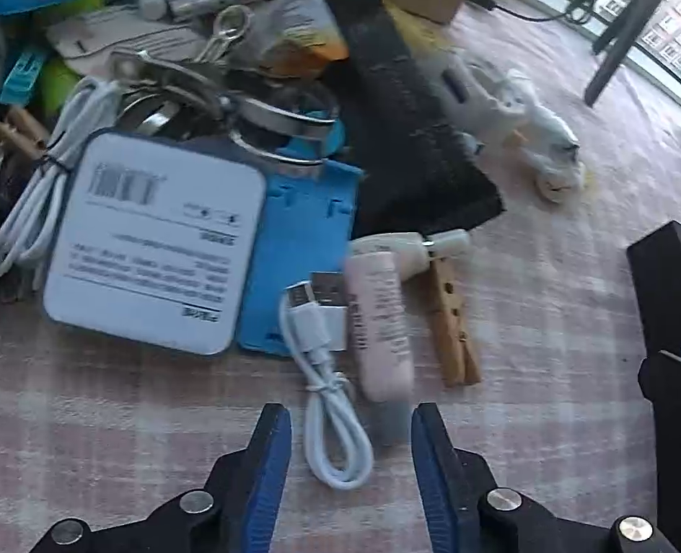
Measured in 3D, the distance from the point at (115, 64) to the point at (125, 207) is 78mm.
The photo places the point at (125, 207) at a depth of 129mm.
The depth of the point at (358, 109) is 180mm.
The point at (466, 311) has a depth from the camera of 201mm.
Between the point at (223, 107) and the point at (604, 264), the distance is 246mm.
